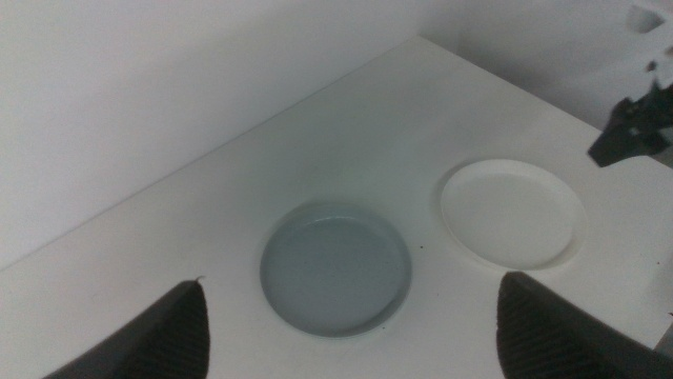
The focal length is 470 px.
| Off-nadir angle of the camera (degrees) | 41 |
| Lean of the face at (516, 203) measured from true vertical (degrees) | 90 |
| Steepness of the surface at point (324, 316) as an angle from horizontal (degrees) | 1 |
